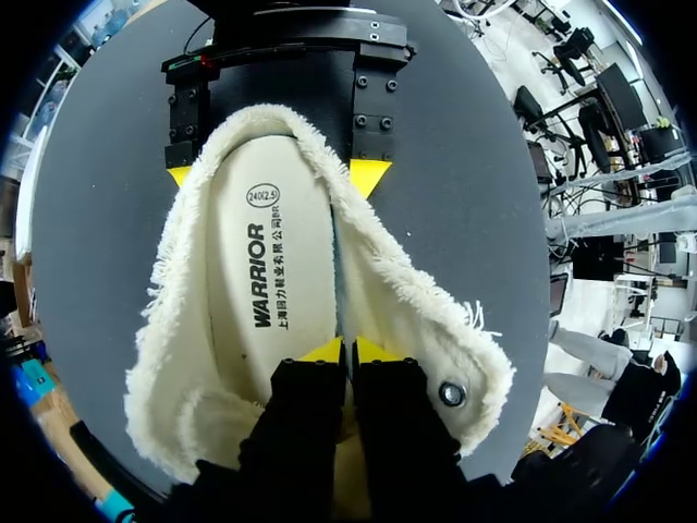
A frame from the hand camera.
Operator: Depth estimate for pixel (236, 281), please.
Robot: About 93 millimeters.
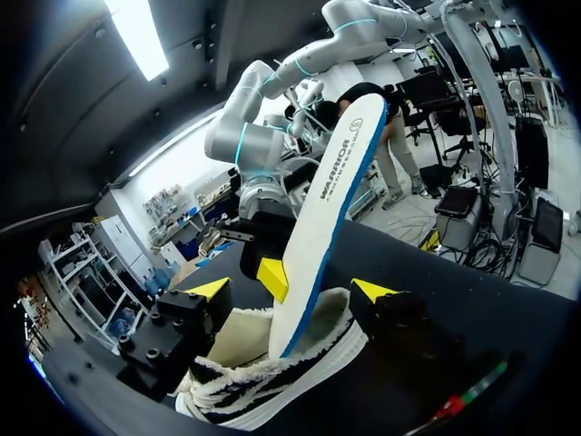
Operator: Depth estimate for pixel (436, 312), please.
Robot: About 133 millimeters.
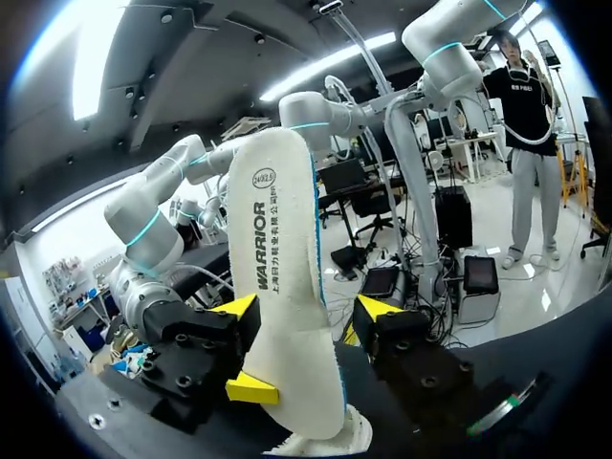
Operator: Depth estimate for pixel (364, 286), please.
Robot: About 1078 millimeters.
